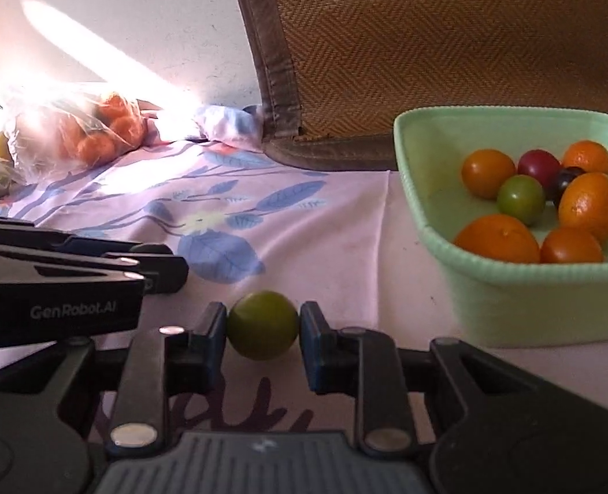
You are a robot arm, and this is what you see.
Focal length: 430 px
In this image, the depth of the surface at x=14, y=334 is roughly 9.3 cm.
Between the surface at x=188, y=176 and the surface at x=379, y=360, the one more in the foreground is the surface at x=379, y=360.
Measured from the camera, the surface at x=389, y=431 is 6.3 cm away.
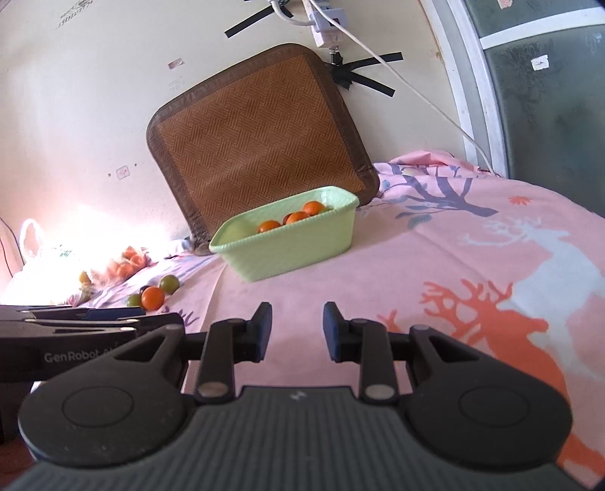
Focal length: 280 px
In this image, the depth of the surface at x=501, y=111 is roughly 38.9 cm.
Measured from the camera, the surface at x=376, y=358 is 7.0 cm away.
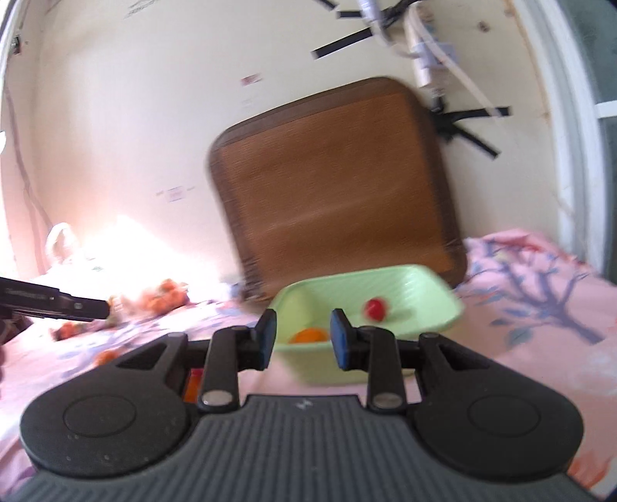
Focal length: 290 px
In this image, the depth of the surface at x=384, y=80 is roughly 39.5 cm.
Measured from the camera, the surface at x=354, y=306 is 35.6 cm away.
